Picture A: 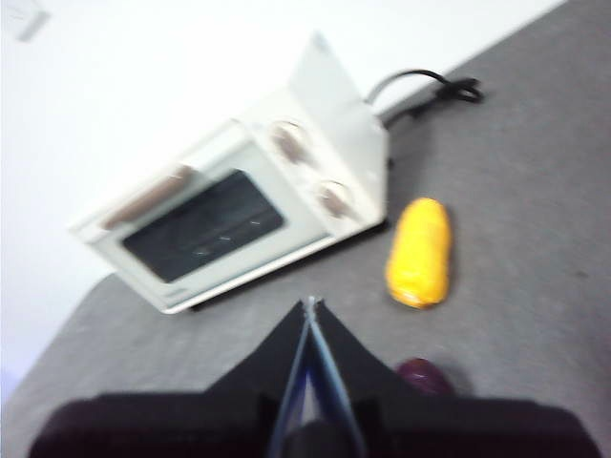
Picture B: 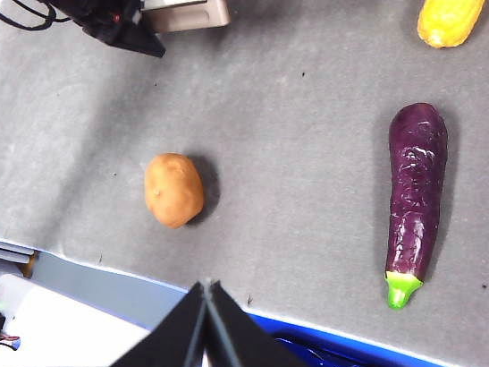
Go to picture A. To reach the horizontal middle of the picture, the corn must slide left.
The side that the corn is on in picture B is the right.
